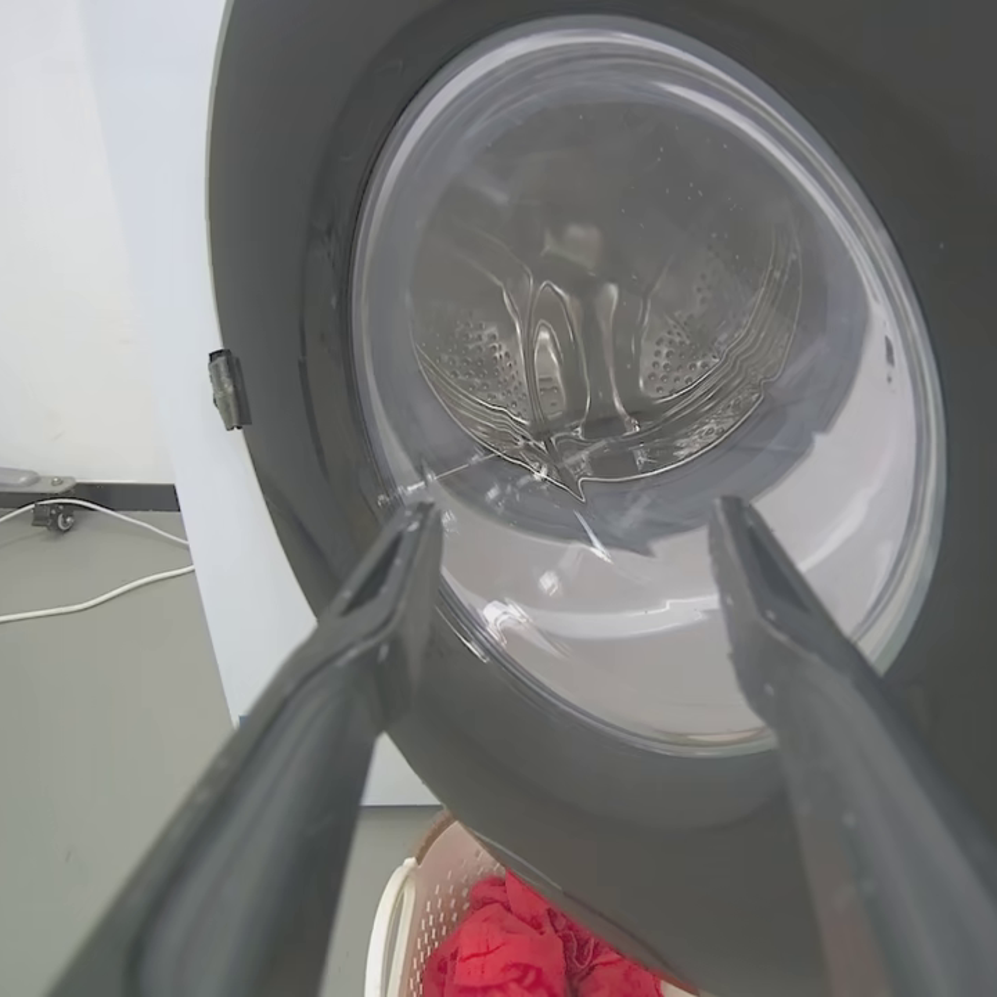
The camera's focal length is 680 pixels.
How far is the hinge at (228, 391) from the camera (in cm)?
40.8
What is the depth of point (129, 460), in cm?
109.6
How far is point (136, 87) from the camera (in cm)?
36.3
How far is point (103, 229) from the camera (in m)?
0.918
